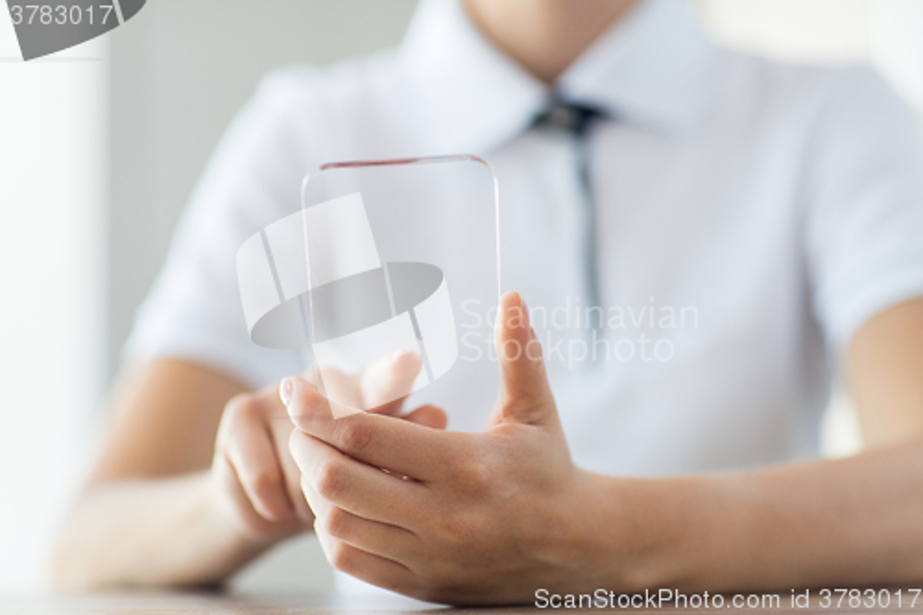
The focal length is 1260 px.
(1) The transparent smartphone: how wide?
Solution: Approx. 7.9 cm.
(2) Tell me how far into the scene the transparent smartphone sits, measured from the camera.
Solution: Approx. 46.0 cm.
